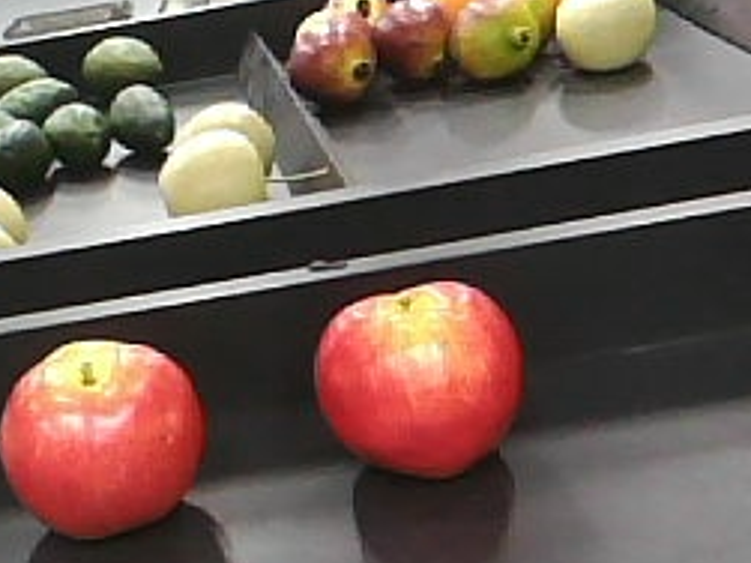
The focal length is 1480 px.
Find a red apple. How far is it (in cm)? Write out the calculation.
Position in the image: (103, 426)
Opposite edges: (101, 342), (101, 537)
Apparent size = 537 − 342 = 195 px
True size ≈ 9.4 cm
Distance from the camera = focal length × true size / apparent size = 1480 × 9.4 / 195 = 71.3 cm
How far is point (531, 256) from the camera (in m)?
0.78
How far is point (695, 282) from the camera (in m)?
0.78
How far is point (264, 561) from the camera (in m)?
0.67
